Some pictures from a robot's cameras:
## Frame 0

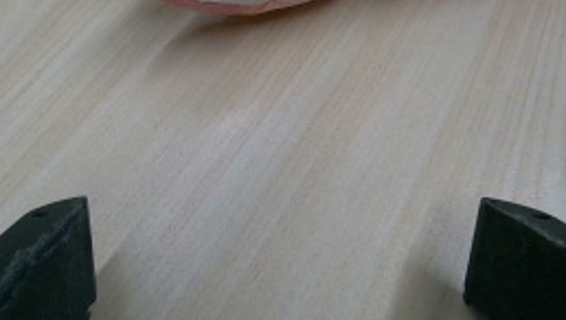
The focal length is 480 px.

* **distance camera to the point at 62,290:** 71 millimeters
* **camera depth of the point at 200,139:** 123 millimeters
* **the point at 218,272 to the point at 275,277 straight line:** 13 millimeters
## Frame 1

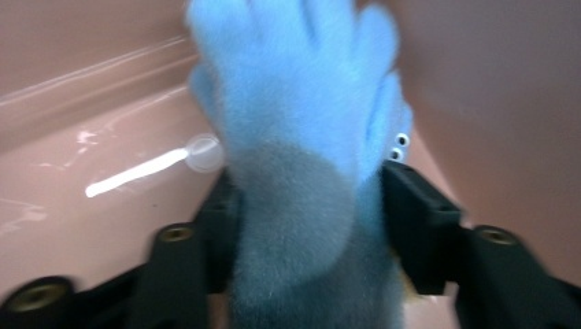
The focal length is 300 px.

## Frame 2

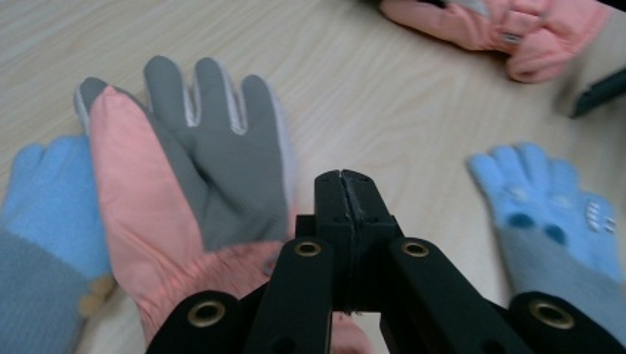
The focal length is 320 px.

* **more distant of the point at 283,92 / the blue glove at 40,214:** the point at 283,92
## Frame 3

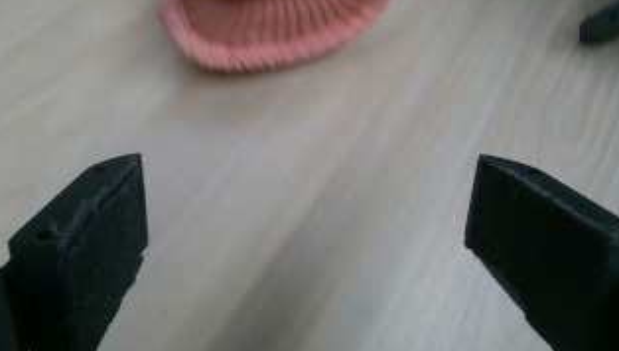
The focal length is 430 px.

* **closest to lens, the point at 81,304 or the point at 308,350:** the point at 81,304
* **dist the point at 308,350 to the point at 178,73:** 120 millimeters
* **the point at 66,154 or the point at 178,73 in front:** the point at 66,154
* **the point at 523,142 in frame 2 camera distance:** 237 millimeters
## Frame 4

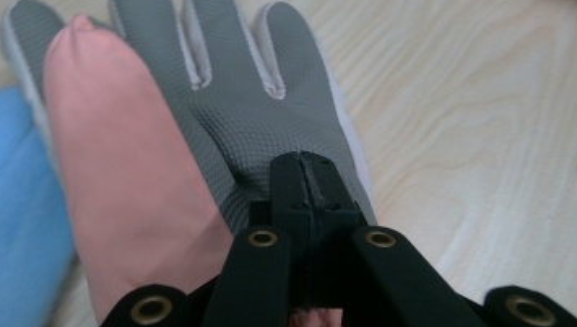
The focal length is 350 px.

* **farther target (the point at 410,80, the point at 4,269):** the point at 410,80
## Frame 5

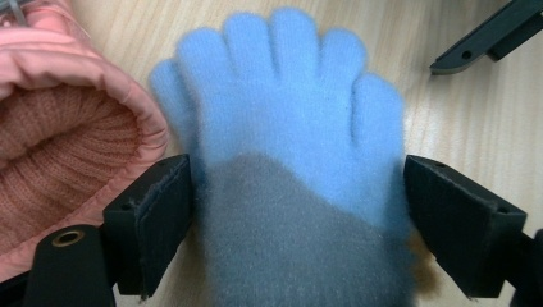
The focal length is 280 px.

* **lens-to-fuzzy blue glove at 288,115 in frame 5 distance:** 91 millimeters
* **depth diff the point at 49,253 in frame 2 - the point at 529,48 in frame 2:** -82 millimeters
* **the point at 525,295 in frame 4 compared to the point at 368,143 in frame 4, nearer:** the point at 525,295 in frame 4
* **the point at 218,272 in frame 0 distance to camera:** 105 millimeters
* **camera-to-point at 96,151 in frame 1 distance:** 121 millimeters
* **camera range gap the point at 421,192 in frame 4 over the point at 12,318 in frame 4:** 40 millimeters
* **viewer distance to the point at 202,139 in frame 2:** 185 millimeters
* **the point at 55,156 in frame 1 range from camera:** 118 millimeters
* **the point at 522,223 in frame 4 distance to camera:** 153 millimeters
